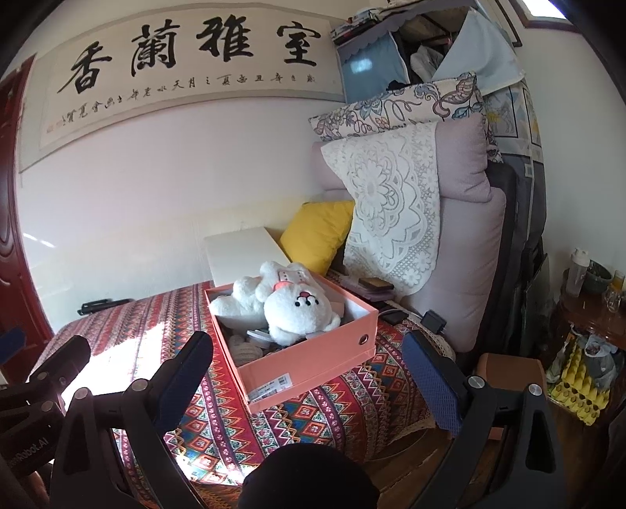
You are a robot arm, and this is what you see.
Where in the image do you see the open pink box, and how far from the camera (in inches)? (313, 364), 15.5 in
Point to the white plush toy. (290, 305)
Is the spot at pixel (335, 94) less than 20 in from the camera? Nope.
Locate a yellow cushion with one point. (317, 235)
